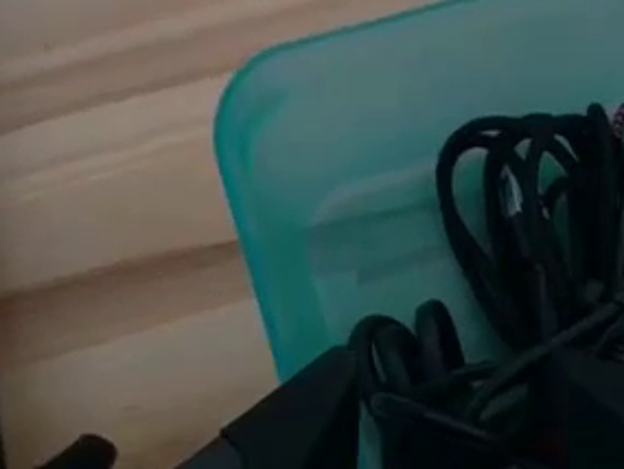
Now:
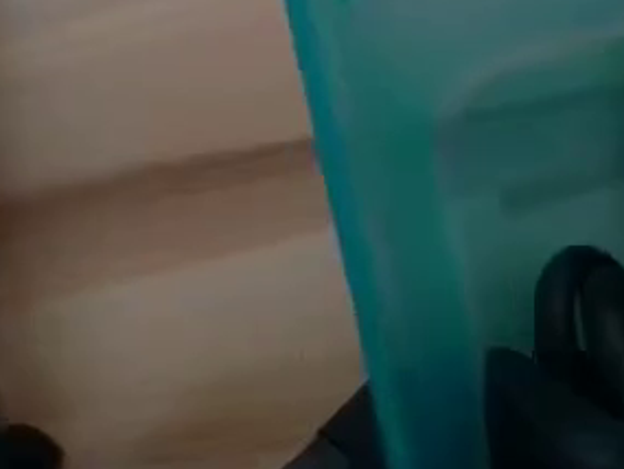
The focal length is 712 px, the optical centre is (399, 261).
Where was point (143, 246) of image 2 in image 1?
[112, 318]
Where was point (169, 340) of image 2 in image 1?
[133, 380]
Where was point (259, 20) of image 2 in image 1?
[187, 166]
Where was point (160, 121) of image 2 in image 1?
[121, 234]
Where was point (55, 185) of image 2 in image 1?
[46, 280]
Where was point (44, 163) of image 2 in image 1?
[37, 266]
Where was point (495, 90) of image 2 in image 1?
[342, 205]
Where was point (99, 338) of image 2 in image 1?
[82, 383]
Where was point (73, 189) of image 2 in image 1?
[59, 282]
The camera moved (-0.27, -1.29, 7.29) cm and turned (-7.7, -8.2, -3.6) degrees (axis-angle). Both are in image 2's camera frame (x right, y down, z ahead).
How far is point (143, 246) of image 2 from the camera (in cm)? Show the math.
Same point in image 1: (112, 318)
Lens distortion: small
Corrected for the turn = (112, 318) rotated by (7.7, 8.2, 3.6) degrees = (225, 207)
Disparity in x = 225 - 143 = 82 px
Pixels from centre = 225 - 399 = -174 px
Depth = (focal length * move right - pixels from centre * move ahead) / disparity = (712 * (-0.27) - (-174) * 7.29) / 82 = (-192.24 - (-1268.46)) / 82 = 1076.22 / 82 = 13.1 cm
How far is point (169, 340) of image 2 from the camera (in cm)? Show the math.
Same point in image 1: (133, 380)
Lens distortion: small
Corrected for the turn = (133, 380) rotated by (7.7, 8.2, 3.6) degrees = (243, 267)
Disparity in x = 243 - 169 = 74 px
Pixels from centre = 243 - 399 = -156 px
Depth = (focal length * move right - pixels from centre * move ahead) / disparity = (712 * (-0.27) - (-156) * 7.29) / 74 = (-192.24 - (-1137.24)) / 74 = 945 / 74 = 12.8 cm
